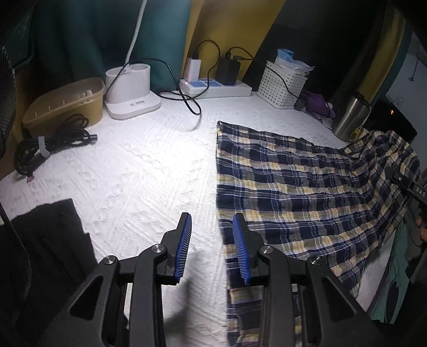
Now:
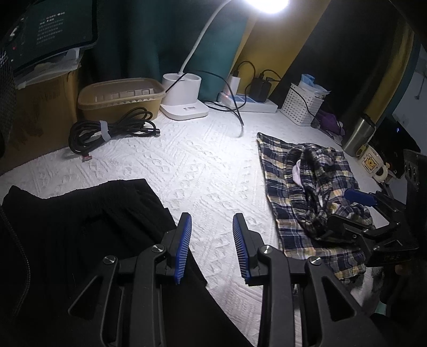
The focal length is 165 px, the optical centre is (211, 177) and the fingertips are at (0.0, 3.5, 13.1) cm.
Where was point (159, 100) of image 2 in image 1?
[98, 101]
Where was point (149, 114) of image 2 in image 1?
[86, 119]
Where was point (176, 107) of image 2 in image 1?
[121, 104]
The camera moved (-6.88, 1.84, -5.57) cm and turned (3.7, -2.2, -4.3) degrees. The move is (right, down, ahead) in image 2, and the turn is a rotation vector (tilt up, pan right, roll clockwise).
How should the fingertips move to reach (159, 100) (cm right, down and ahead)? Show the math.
Match in image 1: (98, 101)
Lens distortion: too large to triangulate
Depth ≈ 26.4 cm
Right of the camera ≈ -9.5 cm
Down from the camera ≈ -13.9 cm
Offset = (right, down, depth) − fingertips = (-9.5, -13.9, 26.4) − (0.0, 3.5, 13.1) = (-9.5, -17.4, 13.3) cm
Between the fingers? no
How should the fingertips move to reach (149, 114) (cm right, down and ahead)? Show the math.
Match in image 1: (86, 119)
Lens distortion: too large to triangulate
Depth ≈ 25.1 cm
Right of the camera ≈ -10.6 cm
Down from the camera ≈ -10.8 cm
Offset = (right, down, depth) − fingertips = (-10.6, -10.8, 25.1) − (0.0, 3.5, 13.1) = (-10.6, -14.3, 12.0) cm
Between the fingers? no
